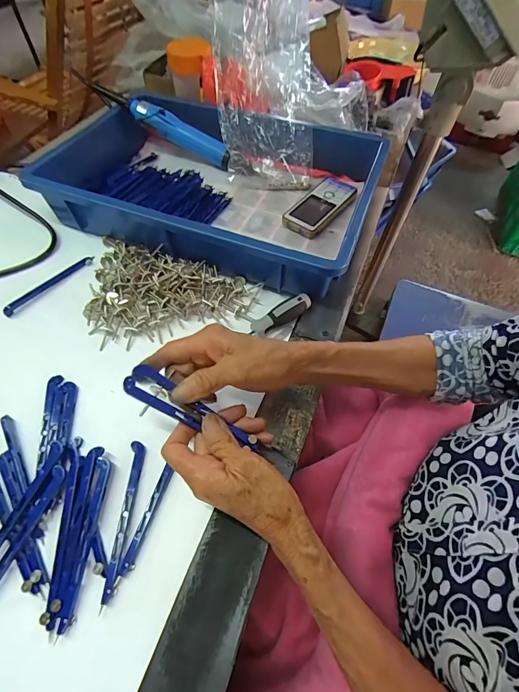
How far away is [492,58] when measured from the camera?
48.0 cm

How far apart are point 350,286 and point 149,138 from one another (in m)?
0.48

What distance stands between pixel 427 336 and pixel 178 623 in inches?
12.60

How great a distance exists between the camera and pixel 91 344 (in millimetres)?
388

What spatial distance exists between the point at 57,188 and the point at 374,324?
101.1 centimetres

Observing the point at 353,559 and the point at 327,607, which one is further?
the point at 353,559

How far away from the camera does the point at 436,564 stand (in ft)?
0.88

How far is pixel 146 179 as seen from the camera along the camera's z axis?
0.52 m

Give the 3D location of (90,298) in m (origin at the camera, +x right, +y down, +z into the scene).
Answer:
(-0.205, -0.058, 0.415)

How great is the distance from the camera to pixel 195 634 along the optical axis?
0.24 m

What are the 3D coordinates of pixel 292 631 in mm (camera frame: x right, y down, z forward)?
(32, 279, 334)

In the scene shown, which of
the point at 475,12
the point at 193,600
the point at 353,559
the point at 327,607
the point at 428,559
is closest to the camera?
the point at 327,607

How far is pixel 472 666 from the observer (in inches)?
8.39

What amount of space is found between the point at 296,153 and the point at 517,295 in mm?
1324

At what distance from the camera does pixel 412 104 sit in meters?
0.62

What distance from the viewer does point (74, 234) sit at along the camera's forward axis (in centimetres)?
49.4

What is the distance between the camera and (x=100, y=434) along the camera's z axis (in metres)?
0.33

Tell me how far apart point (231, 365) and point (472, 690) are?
0.26 meters

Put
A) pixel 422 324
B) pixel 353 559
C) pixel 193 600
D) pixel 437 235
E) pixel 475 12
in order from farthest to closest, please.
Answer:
1. pixel 437 235
2. pixel 422 324
3. pixel 475 12
4. pixel 353 559
5. pixel 193 600

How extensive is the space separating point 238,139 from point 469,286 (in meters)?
1.26

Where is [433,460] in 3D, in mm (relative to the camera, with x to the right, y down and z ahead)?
(158, 104, 310)

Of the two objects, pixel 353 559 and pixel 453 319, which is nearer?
pixel 353 559
